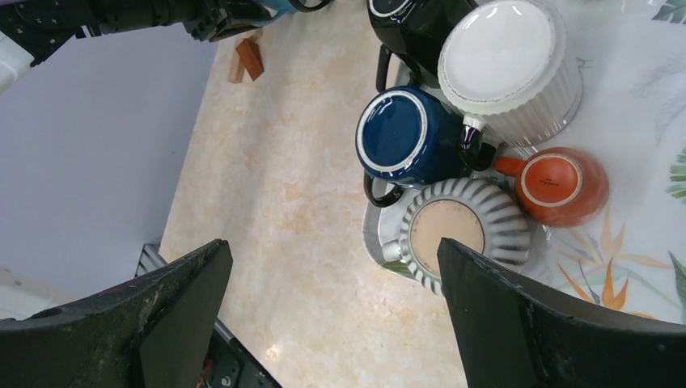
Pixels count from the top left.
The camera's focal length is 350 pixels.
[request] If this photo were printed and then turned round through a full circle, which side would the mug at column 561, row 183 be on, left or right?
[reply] Right.
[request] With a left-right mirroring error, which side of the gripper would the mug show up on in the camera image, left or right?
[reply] Left.
